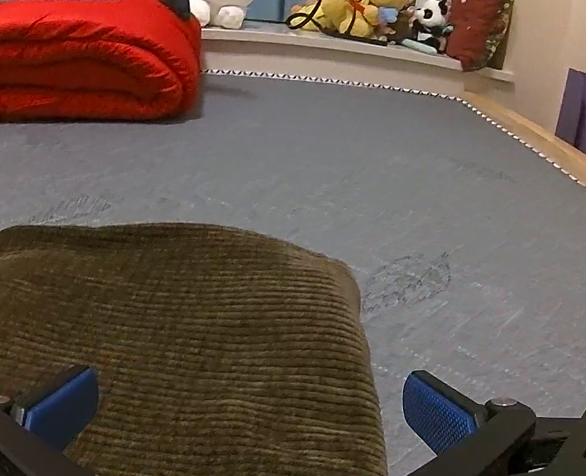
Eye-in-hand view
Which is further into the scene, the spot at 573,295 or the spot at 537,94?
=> Looks like the spot at 537,94.
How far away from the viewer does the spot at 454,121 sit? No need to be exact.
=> It's about 50 in away.
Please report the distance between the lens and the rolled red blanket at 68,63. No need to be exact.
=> Around 33 in.
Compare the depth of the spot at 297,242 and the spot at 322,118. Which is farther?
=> The spot at 322,118 is the farther one.
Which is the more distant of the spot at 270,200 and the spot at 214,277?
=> The more distant is the spot at 270,200.
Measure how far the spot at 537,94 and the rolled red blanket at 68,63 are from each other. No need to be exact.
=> approx 60 in
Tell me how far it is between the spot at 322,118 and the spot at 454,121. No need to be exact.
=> ~17 in
